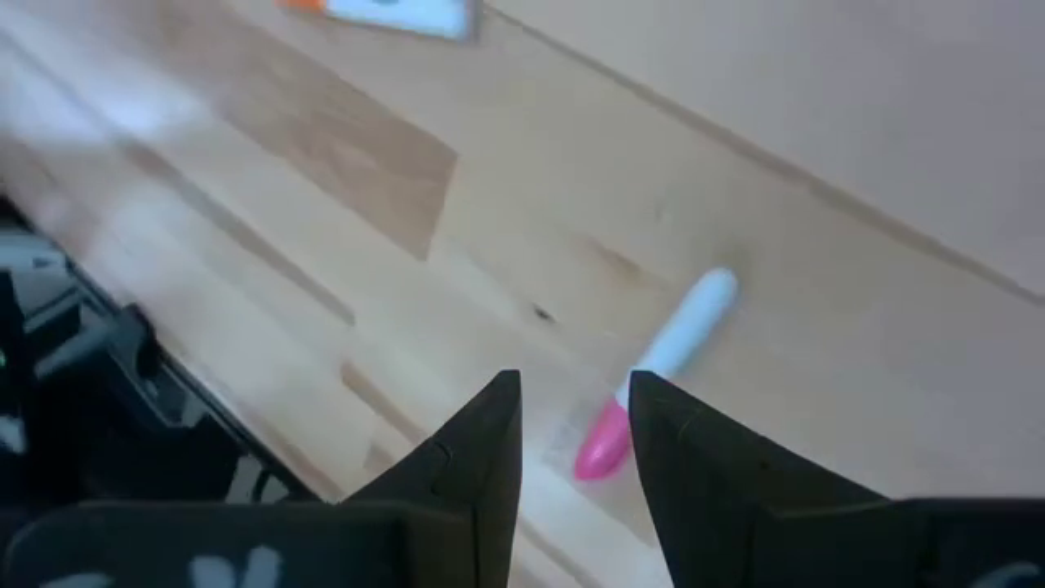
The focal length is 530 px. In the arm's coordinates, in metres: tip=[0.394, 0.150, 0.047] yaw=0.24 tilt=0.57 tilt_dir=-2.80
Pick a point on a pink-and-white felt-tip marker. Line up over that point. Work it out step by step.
Pink-and-white felt-tip marker: at (709, 299)
Going straight down, the gripper lands at: (664, 297)
Offset right in the picture ≈ 0.013 m
Offset up in the picture ≈ 0.004 m
Picture right, in the arm's axes = (cos(yaw), sin(yaw)) = (cos(0.24), sin(0.24)) = (0.971, 0.238)
Picture up, in the arm's axes = (-sin(yaw), cos(yaw)) = (-0.238, 0.971)
Move = offset right × picture right + offset up × picture up = 0.013 × (0.971, 0.238) + 0.004 × (-0.238, 0.971) = (0.012, 0.007) m
Target = tip + move = (0.394, 0.150) + (0.012, 0.007) = (0.406, 0.157) m
Distance to move = √(0.012² + 0.007²) = 0.014 m
Lined up already (within 0.02 m)? 0.014 < 0.02, so yes
